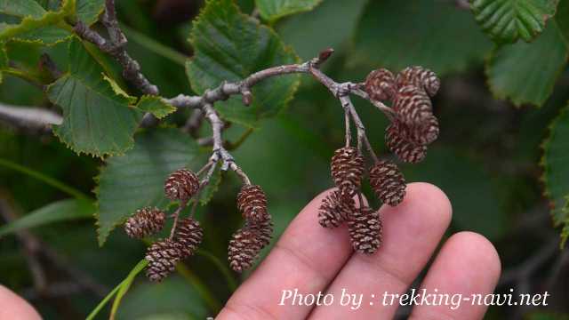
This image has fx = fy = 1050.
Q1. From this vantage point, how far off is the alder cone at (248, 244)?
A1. 26.2 centimetres

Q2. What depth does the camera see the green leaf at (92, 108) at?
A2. 26.8 centimetres

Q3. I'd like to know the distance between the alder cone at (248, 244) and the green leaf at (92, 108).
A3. 5.3 centimetres

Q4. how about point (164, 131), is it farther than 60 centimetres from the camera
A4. no

